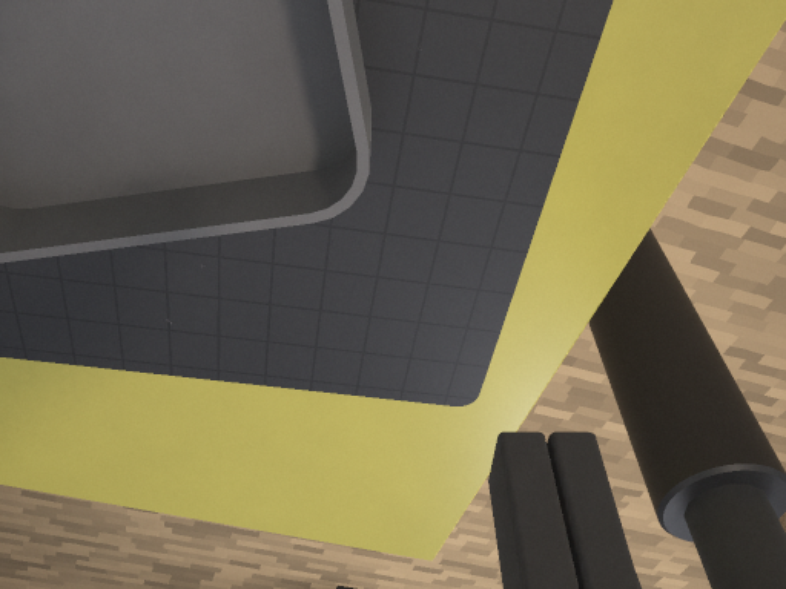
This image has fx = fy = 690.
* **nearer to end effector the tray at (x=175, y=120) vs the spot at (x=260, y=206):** the spot at (x=260, y=206)
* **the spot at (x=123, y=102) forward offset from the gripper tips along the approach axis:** 22.2 cm
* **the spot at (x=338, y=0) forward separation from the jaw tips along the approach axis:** 18.4 cm
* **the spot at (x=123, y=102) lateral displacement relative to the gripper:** left: 14.2 cm
